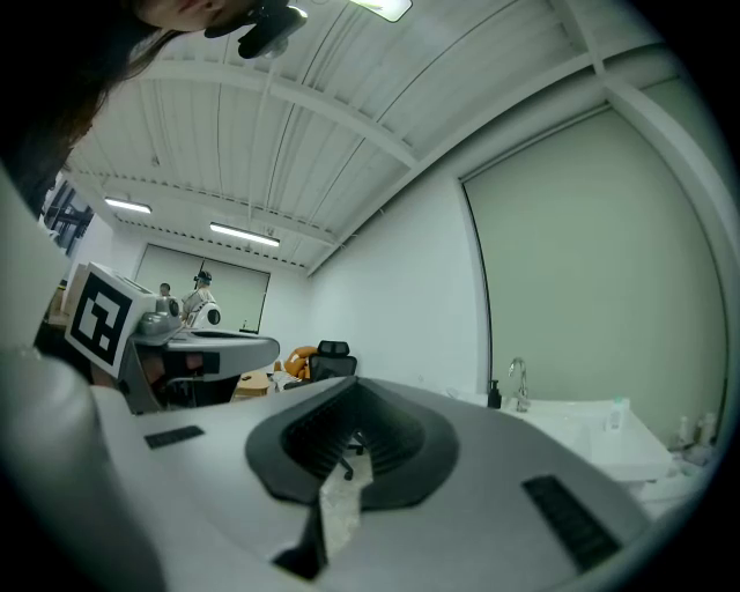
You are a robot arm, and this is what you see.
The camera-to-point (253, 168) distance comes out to 1.62 m.
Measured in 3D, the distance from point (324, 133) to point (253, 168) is 1.00 m.
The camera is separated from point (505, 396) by 0.80 m.
